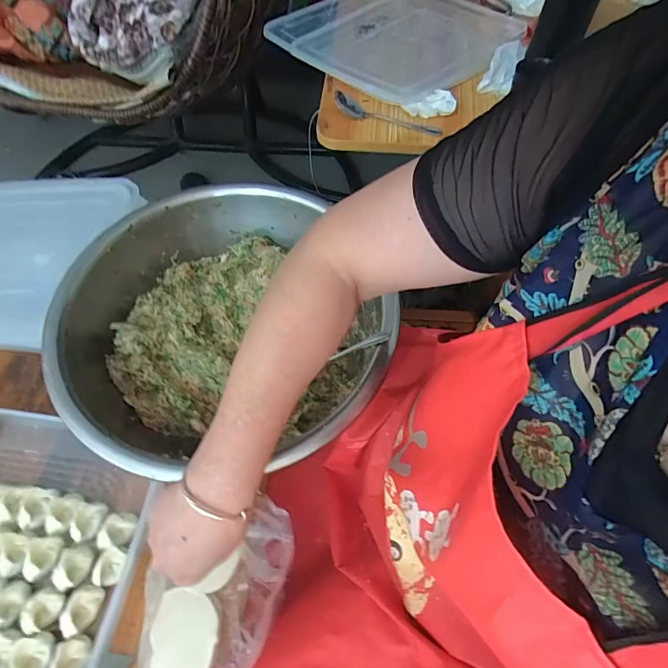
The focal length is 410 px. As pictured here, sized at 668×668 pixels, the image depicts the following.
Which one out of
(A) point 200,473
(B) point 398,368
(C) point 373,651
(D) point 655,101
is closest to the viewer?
(D) point 655,101

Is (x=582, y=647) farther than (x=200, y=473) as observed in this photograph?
No

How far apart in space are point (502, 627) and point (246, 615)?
0.282m

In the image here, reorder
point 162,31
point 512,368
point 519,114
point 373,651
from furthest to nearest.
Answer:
point 162,31, point 373,651, point 512,368, point 519,114

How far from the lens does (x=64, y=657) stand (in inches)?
15.45

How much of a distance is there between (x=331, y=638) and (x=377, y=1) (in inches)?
38.44

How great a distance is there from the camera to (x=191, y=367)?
509mm

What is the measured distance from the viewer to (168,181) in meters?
1.704

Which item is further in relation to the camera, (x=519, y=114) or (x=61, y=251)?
(x=61, y=251)

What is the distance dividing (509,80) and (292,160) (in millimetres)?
1204

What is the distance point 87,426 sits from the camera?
1.275 ft

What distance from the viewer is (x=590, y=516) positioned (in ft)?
0.650

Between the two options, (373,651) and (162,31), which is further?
(162,31)

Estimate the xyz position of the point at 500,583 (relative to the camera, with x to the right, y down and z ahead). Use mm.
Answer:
(86, 129, 209)

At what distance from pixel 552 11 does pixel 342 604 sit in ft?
2.522

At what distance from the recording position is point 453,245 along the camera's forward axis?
0.263m

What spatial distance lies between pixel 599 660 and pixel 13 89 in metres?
1.291

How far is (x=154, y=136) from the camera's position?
1695 mm

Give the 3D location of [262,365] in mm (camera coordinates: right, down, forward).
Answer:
(-55, 25, 316)

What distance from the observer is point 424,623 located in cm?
39.6

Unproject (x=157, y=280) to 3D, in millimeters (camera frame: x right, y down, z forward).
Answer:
(-258, -79, 592)

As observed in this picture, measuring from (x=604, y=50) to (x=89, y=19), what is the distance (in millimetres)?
929

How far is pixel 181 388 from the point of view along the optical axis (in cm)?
50.5
